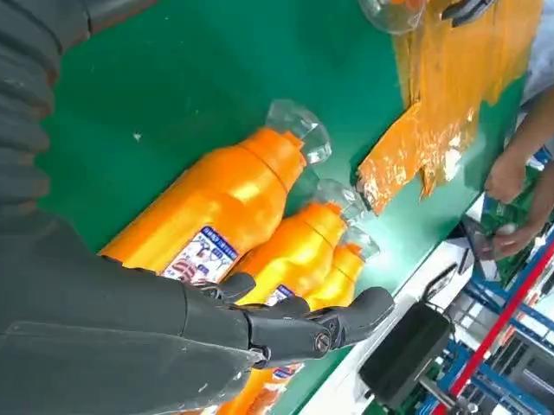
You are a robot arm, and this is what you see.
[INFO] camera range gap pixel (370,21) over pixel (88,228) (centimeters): 8.0
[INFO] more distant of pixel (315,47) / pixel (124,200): pixel (315,47)
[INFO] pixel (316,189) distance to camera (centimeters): 41.3
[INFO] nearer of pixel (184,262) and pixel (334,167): pixel (184,262)
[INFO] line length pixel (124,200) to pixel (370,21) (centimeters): 27.2
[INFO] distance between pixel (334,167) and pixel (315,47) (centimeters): 14.1
